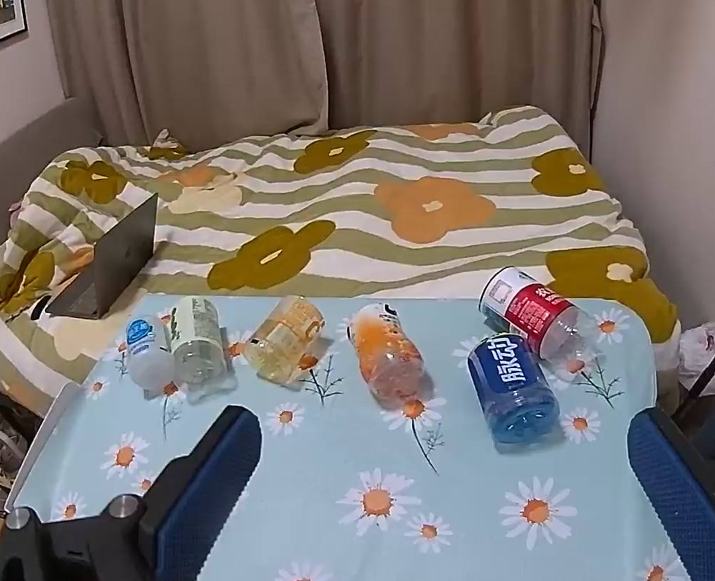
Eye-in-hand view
Which is closer: the spot at pixel 187,152, the spot at pixel 69,190?
(A) the spot at pixel 69,190
(B) the spot at pixel 187,152
(A) the spot at pixel 69,190
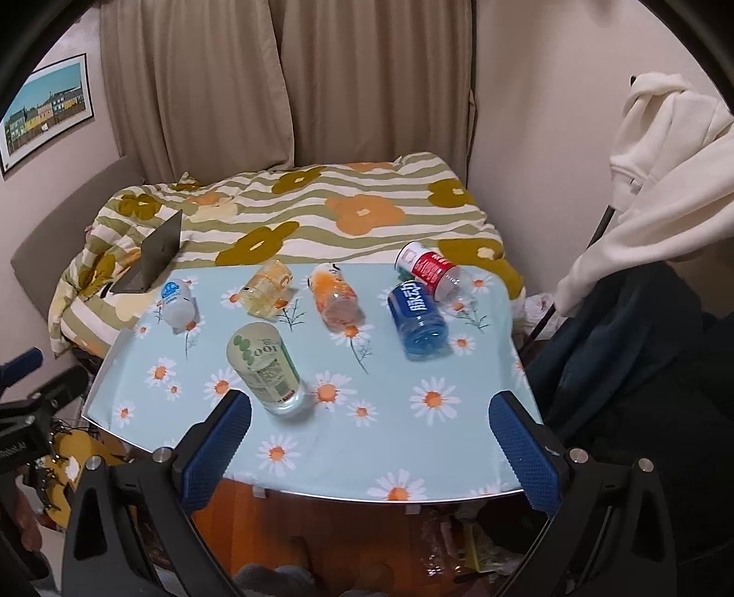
Which is closer: the spot at pixel 204,232, the spot at pixel 210,136?
(A) the spot at pixel 204,232
(B) the spot at pixel 210,136
(A) the spot at pixel 204,232
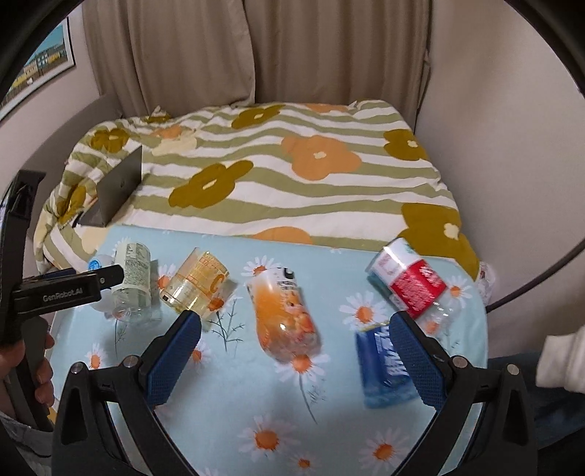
Which is closer: the spot at pixel 193,115, the spot at pixel 244,282?
(A) the spot at pixel 193,115
(B) the spot at pixel 244,282
(B) the spot at pixel 244,282
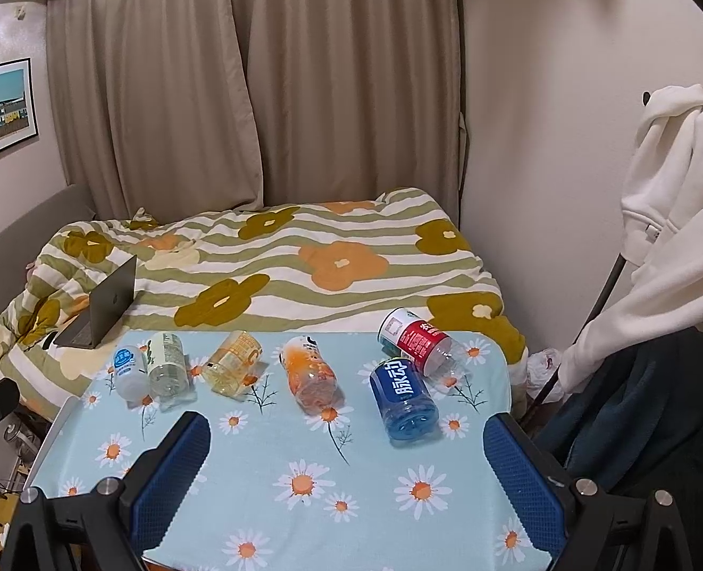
Which is closer: the spot at pixel 299,255, the spot at pixel 311,353?
(A) the spot at pixel 311,353
(B) the spot at pixel 299,255
(A) the spot at pixel 311,353
